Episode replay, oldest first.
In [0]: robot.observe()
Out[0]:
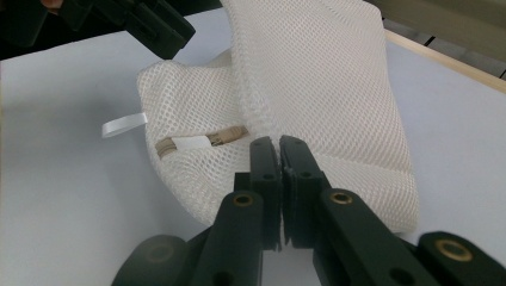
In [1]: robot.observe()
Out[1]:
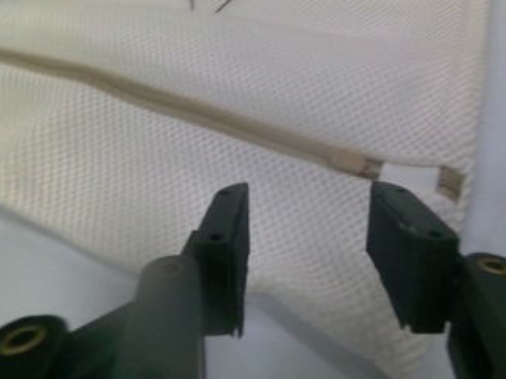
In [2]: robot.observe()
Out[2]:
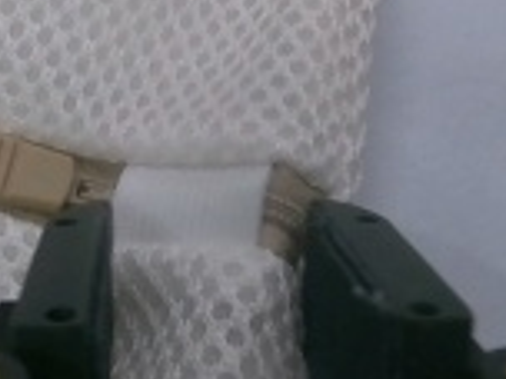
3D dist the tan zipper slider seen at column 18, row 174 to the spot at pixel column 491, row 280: 85 mm
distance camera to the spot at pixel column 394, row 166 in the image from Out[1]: 163 mm
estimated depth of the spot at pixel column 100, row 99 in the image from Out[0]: 303 mm
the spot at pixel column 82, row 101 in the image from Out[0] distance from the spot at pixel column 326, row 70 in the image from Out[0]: 274 mm
